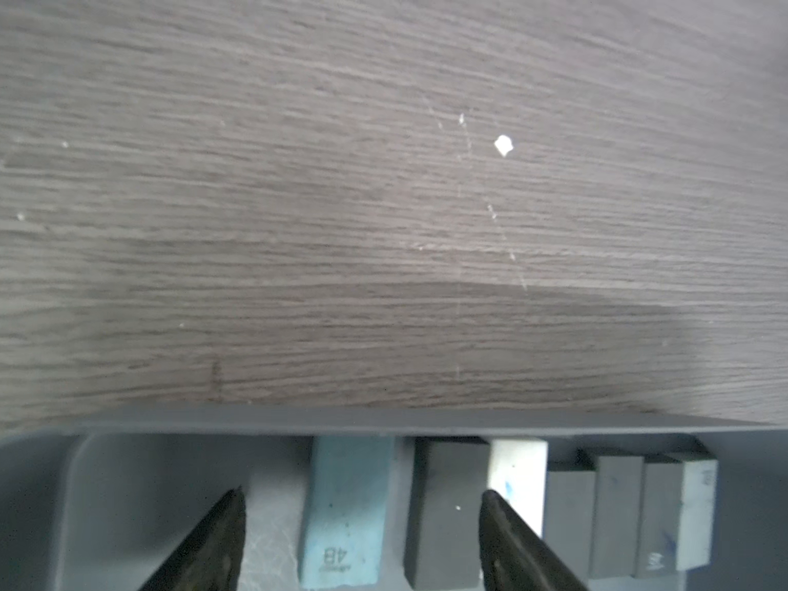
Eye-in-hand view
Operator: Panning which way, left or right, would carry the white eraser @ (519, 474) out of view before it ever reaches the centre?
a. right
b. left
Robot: b.
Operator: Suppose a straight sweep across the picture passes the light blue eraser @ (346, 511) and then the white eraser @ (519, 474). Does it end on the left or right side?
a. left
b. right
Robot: b.
